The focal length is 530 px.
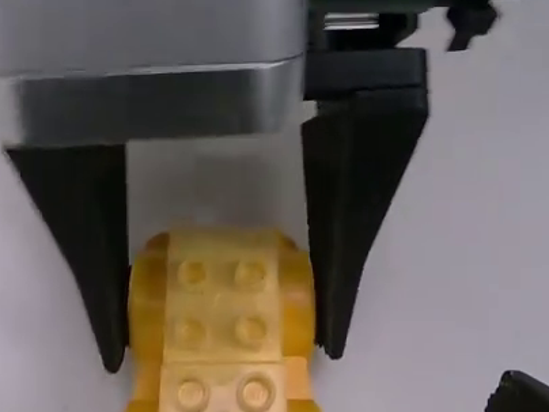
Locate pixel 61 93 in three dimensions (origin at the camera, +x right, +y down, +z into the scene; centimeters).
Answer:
(-2.6, -1.4, 6.3)

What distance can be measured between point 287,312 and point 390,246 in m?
0.065

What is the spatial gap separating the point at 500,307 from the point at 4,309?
174 mm

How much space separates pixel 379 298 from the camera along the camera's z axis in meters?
0.192

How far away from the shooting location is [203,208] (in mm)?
203

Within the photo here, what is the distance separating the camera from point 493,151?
8.99 inches

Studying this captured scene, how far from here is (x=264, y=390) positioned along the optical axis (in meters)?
0.136

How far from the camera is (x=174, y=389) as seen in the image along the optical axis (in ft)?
0.436

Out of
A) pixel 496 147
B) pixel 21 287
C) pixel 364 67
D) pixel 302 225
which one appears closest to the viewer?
pixel 364 67

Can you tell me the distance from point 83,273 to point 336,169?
0.071 meters

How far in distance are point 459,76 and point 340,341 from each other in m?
0.149

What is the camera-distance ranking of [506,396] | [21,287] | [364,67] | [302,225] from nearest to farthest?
[506,396]
[364,67]
[21,287]
[302,225]

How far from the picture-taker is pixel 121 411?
0.540 feet

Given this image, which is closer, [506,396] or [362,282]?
[506,396]

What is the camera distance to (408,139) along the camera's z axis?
0.130 m

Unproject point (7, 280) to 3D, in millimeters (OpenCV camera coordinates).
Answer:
(-95, 27, 181)

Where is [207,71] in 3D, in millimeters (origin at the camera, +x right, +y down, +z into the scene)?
(-8, -16, 63)

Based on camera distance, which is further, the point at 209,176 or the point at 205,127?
the point at 209,176

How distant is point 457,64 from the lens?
25.1 centimetres

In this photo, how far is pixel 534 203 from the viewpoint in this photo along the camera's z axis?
21.7 centimetres

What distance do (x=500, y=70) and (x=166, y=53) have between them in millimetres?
227

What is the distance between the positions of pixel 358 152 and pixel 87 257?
0.073 metres
